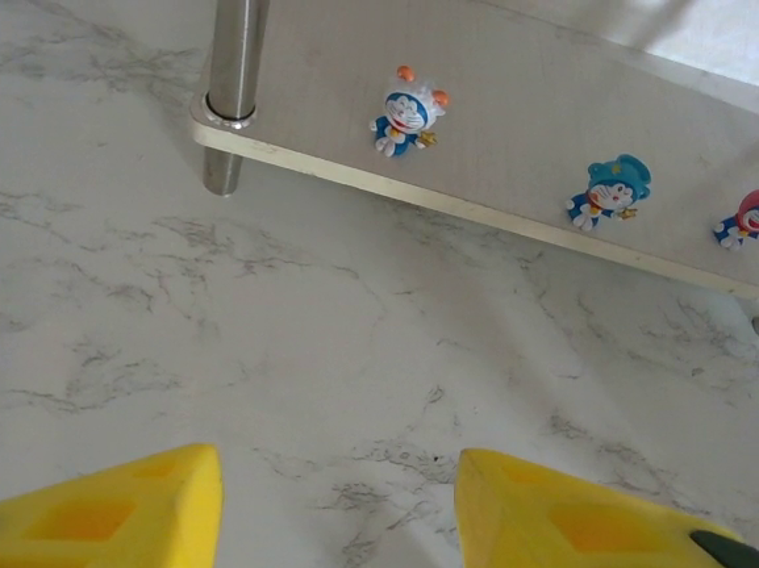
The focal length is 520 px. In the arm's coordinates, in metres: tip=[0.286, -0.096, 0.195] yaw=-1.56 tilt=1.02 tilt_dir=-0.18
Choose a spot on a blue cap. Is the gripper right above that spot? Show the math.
Blue cap: at (629, 171)
Going straight down, the gripper lands at: (229, 537)
Gap right in the image ~ 0.191 m
Gap up in the image ~ 0.191 m
Image right, in the arm's axes = (cos(yaw), sin(yaw)) = (cos(-1.56), sin(-1.56)) = (0.011, -1.000)
Image up, in the arm's axes = (-sin(yaw), cos(yaw)) = (1.000, 0.011)
Move = gap right * image right + gap up * image up = 0.191 * (0.011, -1.000) + 0.191 * (1.000, 0.011) = (0.193, -0.189) m
Target = tip + move = (0.286, -0.096) + (0.193, -0.189) = (0.479, -0.285) m
Length of the move = sqrt(0.193**2 + (-0.189)**2) = 0.270 m
Lined up (within 0.02 m)? 0.270 >= 0.02, so no
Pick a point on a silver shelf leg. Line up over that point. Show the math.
Silver shelf leg: at (240, 19)
Going straight down, the gripper lands at: (229, 537)
Gap right in the image ~ -0.033 m (as if seen from straight overhead; perspective puts the point's pixel right of the landing spot)
Gap up in the image ~ 0.207 m
Image right, in the arm's axes = (cos(yaw), sin(yaw)) = (cos(-1.56), sin(-1.56)) = (0.011, -1.000)
Image up, in the arm's axes = (-sin(yaw), cos(yaw)) = (1.000, 0.011)
Move = gap right * image right + gap up * image up = -0.033 * (0.011, -1.000) + 0.207 * (1.000, 0.011) = (0.207, 0.035) m
Target = tip + move = (0.286, -0.096) + (0.207, 0.035) = (0.493, -0.061) m
Length of the move = sqrt(0.207**2 + 0.035**2) = 0.210 m
Lined up before moving (within 0.02 m)? 0.210 >= 0.02, so no
